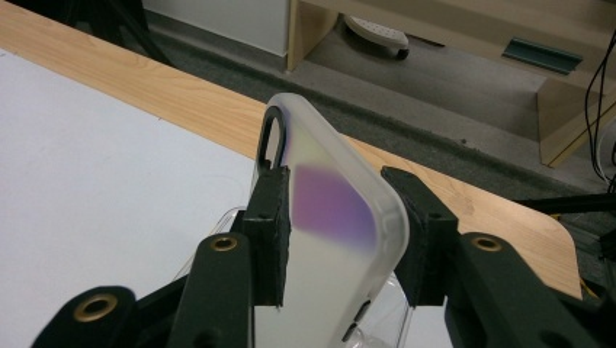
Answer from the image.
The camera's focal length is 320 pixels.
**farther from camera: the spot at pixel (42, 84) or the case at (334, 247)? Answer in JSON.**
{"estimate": "spot at pixel (42, 84)"}

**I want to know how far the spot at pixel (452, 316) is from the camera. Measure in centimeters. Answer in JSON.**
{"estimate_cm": 7.1}

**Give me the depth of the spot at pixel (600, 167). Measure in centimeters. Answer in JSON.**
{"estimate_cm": 118.8}

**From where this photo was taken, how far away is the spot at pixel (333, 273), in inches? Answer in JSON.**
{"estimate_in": 3.7}

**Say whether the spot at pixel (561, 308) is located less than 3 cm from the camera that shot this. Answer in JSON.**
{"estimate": false}

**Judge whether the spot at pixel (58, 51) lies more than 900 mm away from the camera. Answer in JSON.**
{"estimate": false}

